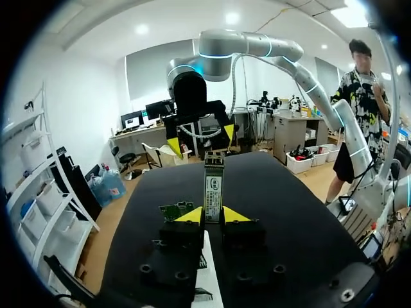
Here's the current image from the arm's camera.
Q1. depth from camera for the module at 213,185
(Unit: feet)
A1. ~0.3 feet.

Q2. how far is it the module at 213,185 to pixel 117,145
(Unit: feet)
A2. ~10.4 feet.

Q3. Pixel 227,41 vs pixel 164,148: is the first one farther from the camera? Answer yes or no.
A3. No.

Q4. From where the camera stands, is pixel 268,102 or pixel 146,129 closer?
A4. Pixel 268,102.

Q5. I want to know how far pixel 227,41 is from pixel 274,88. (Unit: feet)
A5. ~10.1 feet.

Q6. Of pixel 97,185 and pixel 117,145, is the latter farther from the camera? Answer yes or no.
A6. Yes.

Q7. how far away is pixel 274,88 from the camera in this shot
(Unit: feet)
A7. ~8.7 feet.

